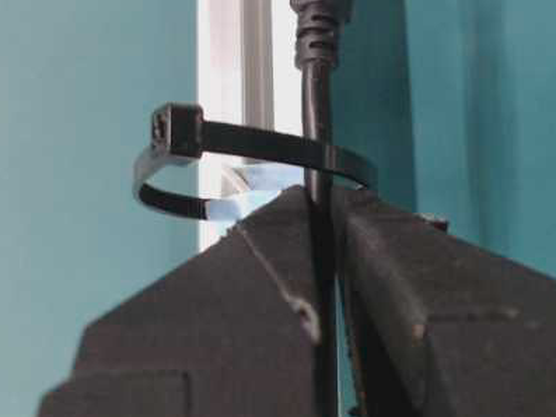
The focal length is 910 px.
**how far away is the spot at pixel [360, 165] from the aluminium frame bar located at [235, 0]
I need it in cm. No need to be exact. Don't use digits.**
seven centimetres

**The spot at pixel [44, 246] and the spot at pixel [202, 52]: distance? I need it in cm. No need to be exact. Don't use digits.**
six centimetres

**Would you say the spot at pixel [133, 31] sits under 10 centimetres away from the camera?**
nope

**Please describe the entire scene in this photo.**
Two dark gripper jaws extend upward from the bottom of the view, with a black cable running vertically between them. A black cable tie forms a loop around the cable just above the tips of the jaws. Behind them are teal surfaces and a bright, pale vertical strip that resembles part of a frame.

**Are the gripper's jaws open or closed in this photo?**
Nearly closed

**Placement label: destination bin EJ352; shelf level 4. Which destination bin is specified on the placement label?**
Bin EJ352

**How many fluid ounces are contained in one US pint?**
One US pint contains 16 US fluid ounces.

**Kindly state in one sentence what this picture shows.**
The picture shows a dark gripper at a black cable encircled by a looped black cable tie, against a teal background with a pale vertical frame.

